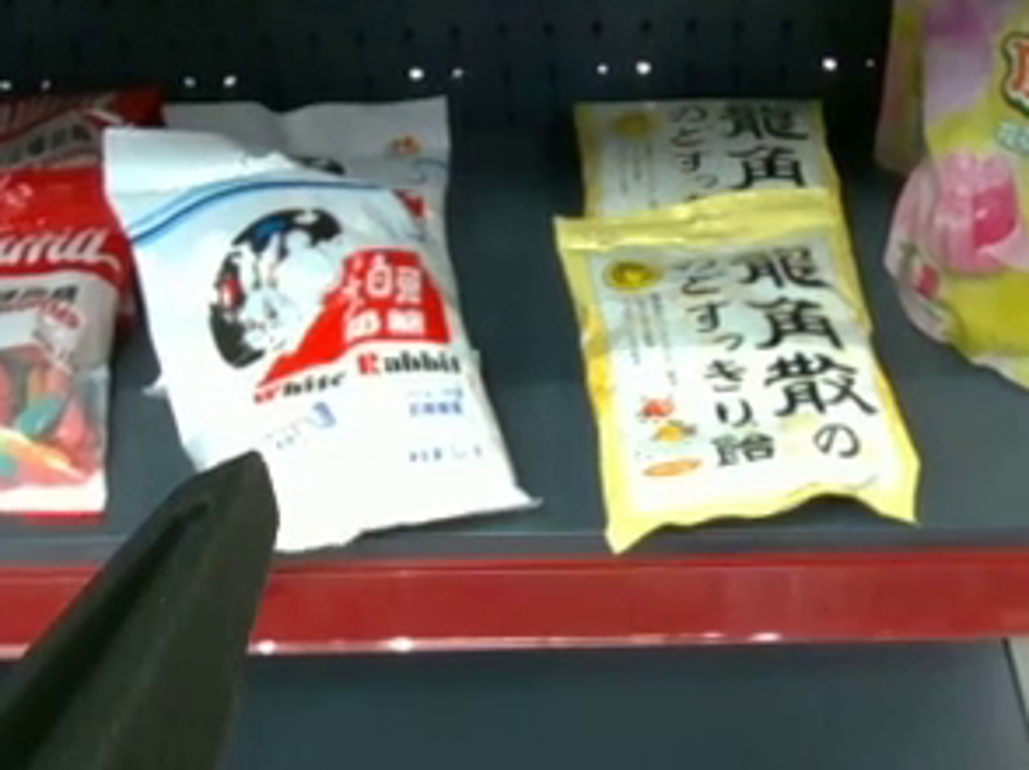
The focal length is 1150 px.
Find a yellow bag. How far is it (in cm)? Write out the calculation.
Pixel: (747, 407)
Edges: (588, 392), (872, 350)
Apparent span = sqrt((872 - 588)^2 + (392 - 350)^2) = 287 px
Physical span: about 12.2 cm
Distance from the camera = focal length * physical span / apparent span = 1150 * 12.2 / 287 = 48.9 cm
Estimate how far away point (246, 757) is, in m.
0.813
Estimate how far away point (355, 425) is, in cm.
43.1
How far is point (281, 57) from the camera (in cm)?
58.4
